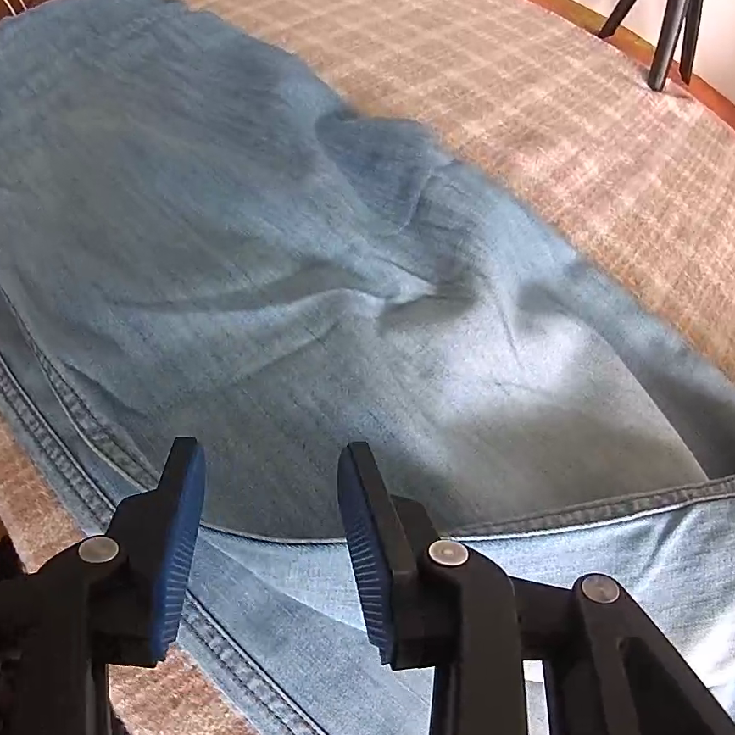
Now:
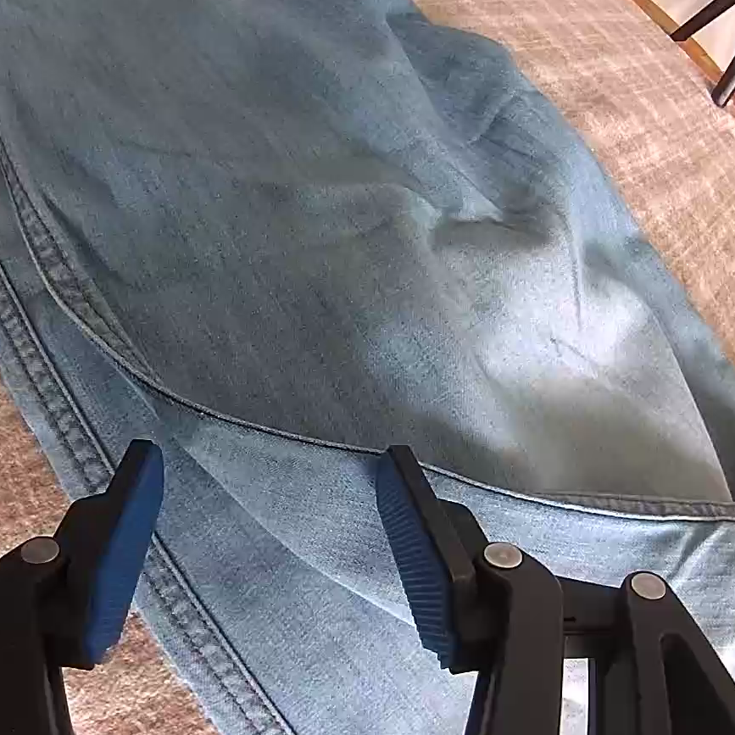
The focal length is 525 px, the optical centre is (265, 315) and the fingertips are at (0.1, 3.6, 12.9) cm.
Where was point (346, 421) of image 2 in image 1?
[329, 490]
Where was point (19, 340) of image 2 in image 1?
[68, 473]
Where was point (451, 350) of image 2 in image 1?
[402, 416]
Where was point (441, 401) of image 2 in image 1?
[403, 459]
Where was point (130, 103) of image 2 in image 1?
[114, 261]
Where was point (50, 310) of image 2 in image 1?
[87, 449]
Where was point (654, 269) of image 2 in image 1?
[597, 286]
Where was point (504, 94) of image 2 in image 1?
[423, 176]
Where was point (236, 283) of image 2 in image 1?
[226, 399]
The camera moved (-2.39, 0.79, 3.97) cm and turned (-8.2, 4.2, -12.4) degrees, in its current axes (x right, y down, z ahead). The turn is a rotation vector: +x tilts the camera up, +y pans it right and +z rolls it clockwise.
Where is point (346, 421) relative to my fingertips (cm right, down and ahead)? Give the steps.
In image 1: (329, 490)
Lens distortion: small
Without the rotation = (329, 490) rotated by (8.2, -4.2, 12.4) degrees = (259, 415)
Parallax in x = 259 − 346 = -87 px
Pixels from centre = 259 − 265 = -6 px
Depth = (focal length × move right − pixels from centre × move ahead) / parallax = (525 × (-2.39) − (-6) × 3.97) / (-87) = (-1254.75 − (-23.82)) / (-87) = -1230.93 / (-87) = 14.1 cm
Right of the camera = (x − centre x) × depth / focal length = (346 − 265) × 14.1 / 525 = 2.2 cm
Down from the camera = (y − centre y) × depth / focal length = (421 − 315) × 14.1 / 525 = 2.8 cm
From the fingertips = (right, down, depth) − fingertips = (2.2, 2.8, 14.1) − (0.1, 3.6, 12.9) = (2.1, -0.8, 1.2) cm
If I closed now, would that point be between the fingertips? maybe
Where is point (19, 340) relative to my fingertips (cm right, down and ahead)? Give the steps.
In image 1: (68, 473)
Lens distortion: too large to triangulate
Depth ≈ 14.7 cm
Right of the camera ≈ -7.5 cm
Down from the camera ≈ 0.7 cm
From the fingertips = (right, down, depth) − fingertips = (-7.5, 0.7, 14.7) − (0.1, 3.6, 12.9) = (-7.6, -2.9, 1.8) cm
If I closed now, would that point be between the fingertips? no
